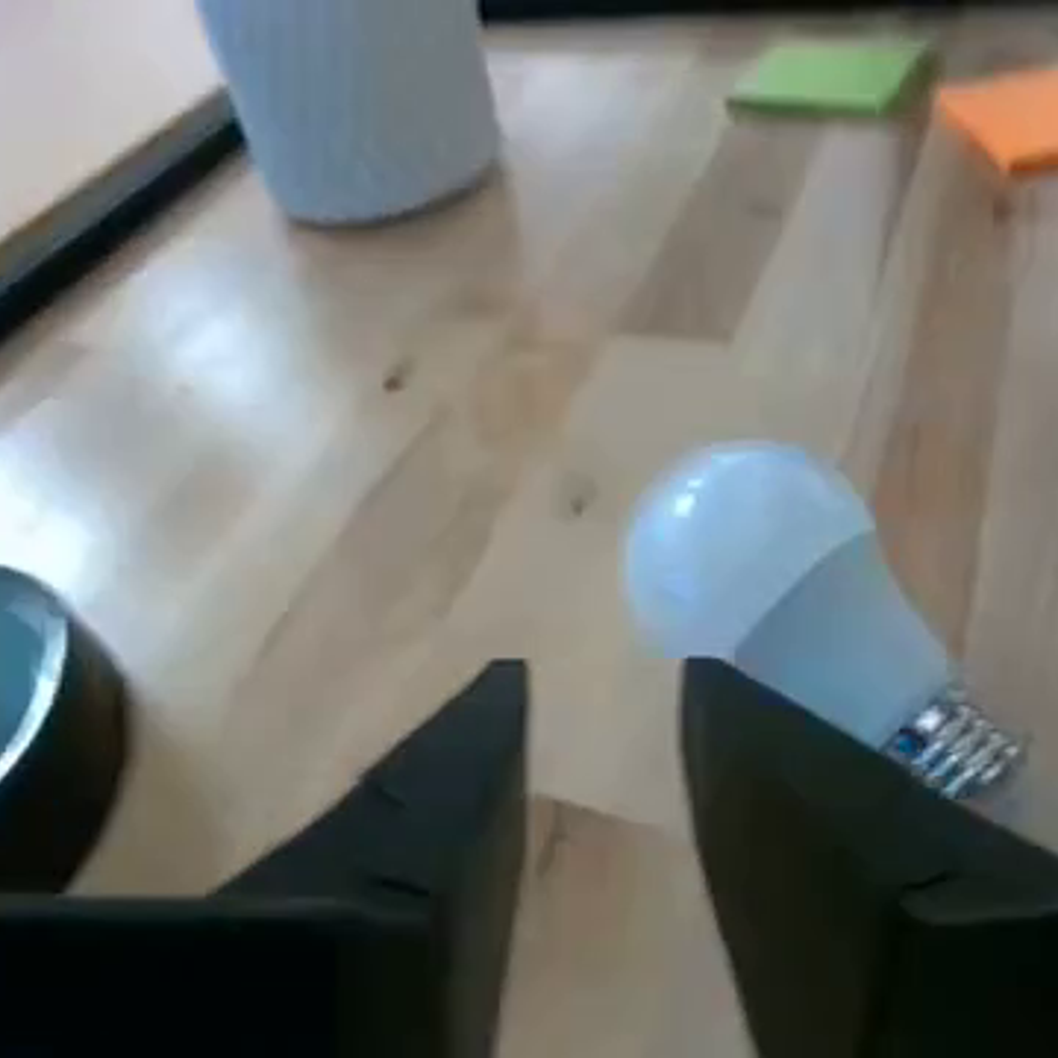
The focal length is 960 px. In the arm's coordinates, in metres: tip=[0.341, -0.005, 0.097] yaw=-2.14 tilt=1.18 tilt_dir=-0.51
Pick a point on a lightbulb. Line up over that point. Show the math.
Lightbulb: at (753, 571)
Going straight down, the gripper lands at: (672, 1038)
Error right in the image ~ 0.027 m
Error up in the image ~ 0.066 m
Image right, in the arm's axes = (cos(yaw), sin(yaw)) = (cos(-2.14), sin(-2.14)) = (-0.539, -0.842)
Image up, in the arm's axes = (-sin(yaw), cos(yaw)) = (0.842, -0.539)
Move = error right * image right + error up * image up = 0.027 * (-0.539, -0.842) + 0.066 * (0.842, -0.539) = (0.041, -0.058) m
New position = tip + move = (0.341, -0.005) + (0.041, -0.058) = (0.382, -0.063) m
Distance to move = sqrt(0.041**2 + (-0.058)**2) = 0.071 m
Already lined up (within 0.02 m)? 0.071 >= 0.02, so no
